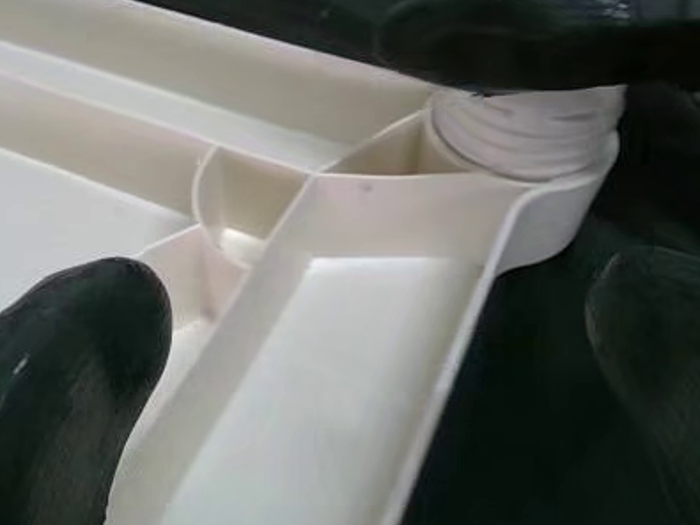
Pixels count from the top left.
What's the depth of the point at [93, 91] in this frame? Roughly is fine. ~0.23 meters
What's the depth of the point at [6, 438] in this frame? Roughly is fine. ~0.06 meters
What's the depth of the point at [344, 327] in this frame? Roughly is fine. ~0.18 meters
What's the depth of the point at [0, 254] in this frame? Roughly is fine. ~0.19 meters
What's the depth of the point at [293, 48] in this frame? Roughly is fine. ~0.21 meters
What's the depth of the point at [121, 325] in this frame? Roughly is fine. ~0.09 meters
